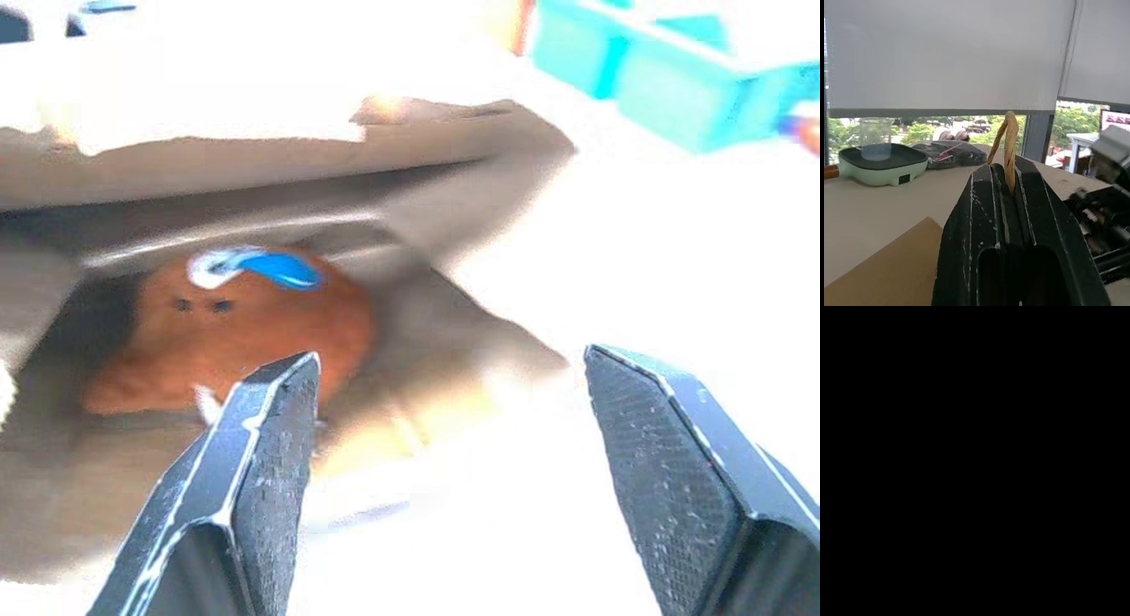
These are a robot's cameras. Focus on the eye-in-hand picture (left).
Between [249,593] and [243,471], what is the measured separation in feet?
0.05

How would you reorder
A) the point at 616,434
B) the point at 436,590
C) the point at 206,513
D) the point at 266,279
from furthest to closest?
1. the point at 266,279
2. the point at 436,590
3. the point at 616,434
4. the point at 206,513

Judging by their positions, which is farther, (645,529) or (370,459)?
(370,459)

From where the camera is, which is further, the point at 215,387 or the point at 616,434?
the point at 215,387

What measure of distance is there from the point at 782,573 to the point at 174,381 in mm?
188

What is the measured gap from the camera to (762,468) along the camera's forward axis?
0.204 ft

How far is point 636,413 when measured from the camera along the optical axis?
82 millimetres

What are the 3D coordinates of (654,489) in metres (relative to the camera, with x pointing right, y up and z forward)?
(0.038, -0.028, 0.076)

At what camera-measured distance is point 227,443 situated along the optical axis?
6.8cm

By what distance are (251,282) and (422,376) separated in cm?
8.5

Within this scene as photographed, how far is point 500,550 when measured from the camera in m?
0.17

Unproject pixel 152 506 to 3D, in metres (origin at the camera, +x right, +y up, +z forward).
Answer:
(-0.031, -0.025, 0.062)

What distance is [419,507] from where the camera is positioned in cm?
17.8

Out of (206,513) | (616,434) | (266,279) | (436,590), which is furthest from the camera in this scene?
(266,279)

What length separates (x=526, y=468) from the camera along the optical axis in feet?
0.62

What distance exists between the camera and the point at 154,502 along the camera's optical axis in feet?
0.21

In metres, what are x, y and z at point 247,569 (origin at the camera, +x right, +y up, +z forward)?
(-0.020, -0.033, 0.063)

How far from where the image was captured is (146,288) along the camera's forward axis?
0.22m

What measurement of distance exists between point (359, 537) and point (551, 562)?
0.212 feet

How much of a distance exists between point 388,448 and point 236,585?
0.13 meters

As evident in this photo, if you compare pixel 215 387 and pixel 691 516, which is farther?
pixel 215 387

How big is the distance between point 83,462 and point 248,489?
14.3cm

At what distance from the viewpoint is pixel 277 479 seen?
7.4cm
